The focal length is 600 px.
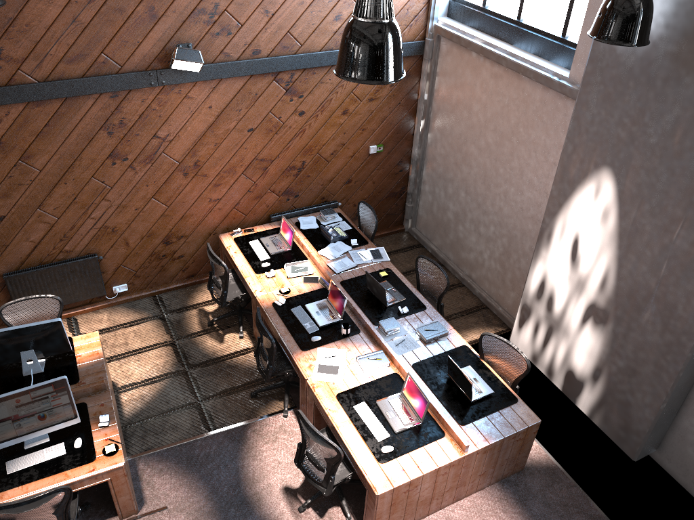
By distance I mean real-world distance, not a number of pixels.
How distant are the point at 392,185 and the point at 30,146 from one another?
15.5 feet

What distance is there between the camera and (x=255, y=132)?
7.29 m

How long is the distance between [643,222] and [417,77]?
3.85 m

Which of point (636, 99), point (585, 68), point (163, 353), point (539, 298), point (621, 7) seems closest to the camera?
point (621, 7)

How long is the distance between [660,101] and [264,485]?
4768mm

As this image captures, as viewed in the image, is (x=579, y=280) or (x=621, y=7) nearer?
(x=621, y=7)

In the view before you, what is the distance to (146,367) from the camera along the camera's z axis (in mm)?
6794

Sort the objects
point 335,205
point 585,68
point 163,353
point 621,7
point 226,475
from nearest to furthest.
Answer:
point 621,7
point 585,68
point 226,475
point 163,353
point 335,205

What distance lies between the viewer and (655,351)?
211 inches

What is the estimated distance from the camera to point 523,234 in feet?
23.2

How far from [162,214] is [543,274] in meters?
4.49

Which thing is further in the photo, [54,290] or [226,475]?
[54,290]

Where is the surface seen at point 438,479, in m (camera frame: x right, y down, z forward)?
(0.79, 1.89, 5.16)

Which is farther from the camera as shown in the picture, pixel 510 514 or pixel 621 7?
pixel 510 514

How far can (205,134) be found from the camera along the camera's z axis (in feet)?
23.0

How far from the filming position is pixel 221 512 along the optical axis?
5.41m

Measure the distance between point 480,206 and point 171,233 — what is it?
3914 millimetres

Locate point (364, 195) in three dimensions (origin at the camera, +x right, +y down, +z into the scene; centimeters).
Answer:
(26, -93, 865)

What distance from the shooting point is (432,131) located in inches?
323

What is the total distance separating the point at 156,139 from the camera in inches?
266

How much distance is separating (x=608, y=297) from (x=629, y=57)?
2172 mm

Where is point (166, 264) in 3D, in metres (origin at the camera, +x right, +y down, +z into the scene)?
(-2.32, 0.06, 7.73)

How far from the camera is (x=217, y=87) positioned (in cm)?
676
